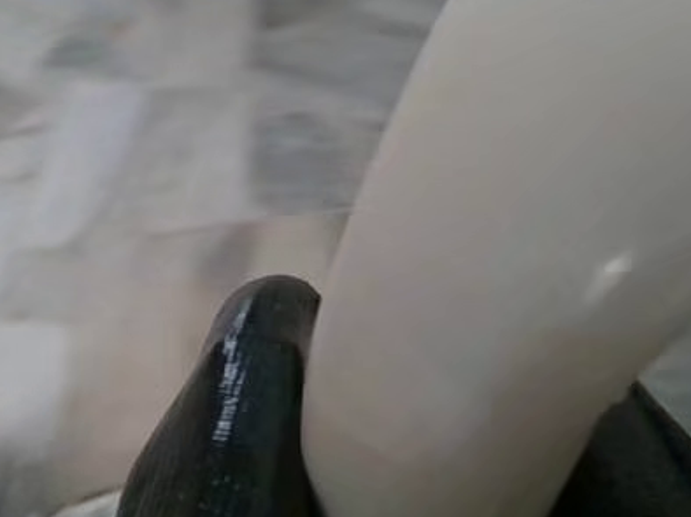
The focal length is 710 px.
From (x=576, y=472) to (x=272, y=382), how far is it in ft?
0.089

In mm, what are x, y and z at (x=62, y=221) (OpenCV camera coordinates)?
(-388, -51, 943)

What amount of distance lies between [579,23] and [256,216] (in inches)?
36.61

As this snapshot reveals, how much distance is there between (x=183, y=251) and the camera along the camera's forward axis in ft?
3.068

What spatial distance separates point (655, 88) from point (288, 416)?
0.043 metres

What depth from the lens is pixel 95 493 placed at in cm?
75.3

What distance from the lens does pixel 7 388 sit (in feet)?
2.630

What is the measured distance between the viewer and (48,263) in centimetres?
90.1

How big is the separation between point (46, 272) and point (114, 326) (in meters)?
0.127

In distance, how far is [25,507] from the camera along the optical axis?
732mm

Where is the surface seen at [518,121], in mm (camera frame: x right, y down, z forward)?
(16, -13, 71)

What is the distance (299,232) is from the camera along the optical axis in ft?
3.202

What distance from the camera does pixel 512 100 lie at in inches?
2.78

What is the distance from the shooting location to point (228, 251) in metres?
0.943

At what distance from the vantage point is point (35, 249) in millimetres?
911

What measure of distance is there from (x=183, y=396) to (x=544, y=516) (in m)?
0.034

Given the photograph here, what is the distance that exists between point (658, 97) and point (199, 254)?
0.896 meters

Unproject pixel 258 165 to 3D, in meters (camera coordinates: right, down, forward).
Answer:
(-0.129, -0.136, 1.046)
